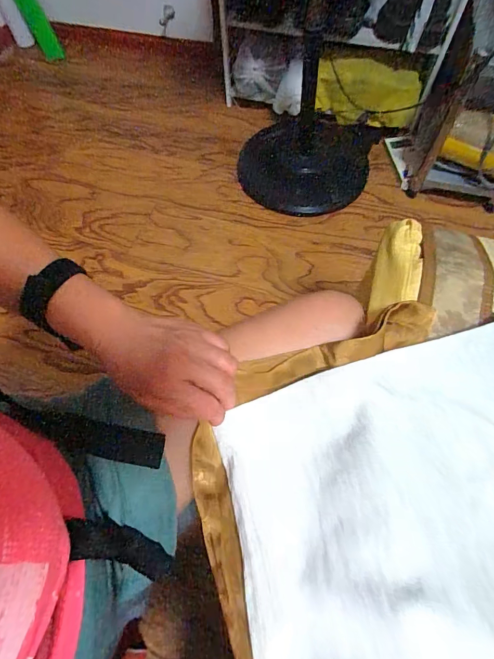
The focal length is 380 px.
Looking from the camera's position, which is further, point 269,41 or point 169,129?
point 169,129

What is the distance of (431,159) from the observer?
100.4 cm

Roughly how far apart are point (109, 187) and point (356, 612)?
1.171m

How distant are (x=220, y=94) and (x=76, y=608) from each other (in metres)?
1.434

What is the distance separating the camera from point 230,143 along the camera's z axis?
120.4cm

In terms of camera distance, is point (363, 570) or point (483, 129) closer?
point (363, 570)

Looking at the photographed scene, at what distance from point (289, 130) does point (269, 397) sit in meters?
1.127

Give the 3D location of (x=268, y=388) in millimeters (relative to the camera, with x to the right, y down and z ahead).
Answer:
(20, 56, 368)

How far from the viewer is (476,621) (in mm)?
251

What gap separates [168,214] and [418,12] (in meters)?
0.833

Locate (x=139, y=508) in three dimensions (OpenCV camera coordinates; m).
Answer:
(-0.110, 0.179, 0.388)

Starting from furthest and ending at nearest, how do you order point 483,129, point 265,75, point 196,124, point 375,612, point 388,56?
point 196,124 > point 265,75 > point 388,56 > point 483,129 > point 375,612

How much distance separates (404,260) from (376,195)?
808mm

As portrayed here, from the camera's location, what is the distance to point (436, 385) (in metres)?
0.317

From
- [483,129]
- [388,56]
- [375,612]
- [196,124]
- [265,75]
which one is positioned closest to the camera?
[375,612]

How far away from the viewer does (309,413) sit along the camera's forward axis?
0.346 metres

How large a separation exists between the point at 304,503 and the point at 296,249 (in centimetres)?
78.5

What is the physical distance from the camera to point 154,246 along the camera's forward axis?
1020 mm

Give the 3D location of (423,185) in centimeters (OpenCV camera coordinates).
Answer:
(49.6, -40.9, 105.1)

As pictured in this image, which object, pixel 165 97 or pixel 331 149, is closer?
pixel 331 149

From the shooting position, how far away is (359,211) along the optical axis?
3.496 ft

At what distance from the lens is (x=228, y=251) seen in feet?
3.362

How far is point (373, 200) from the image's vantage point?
1.105 m
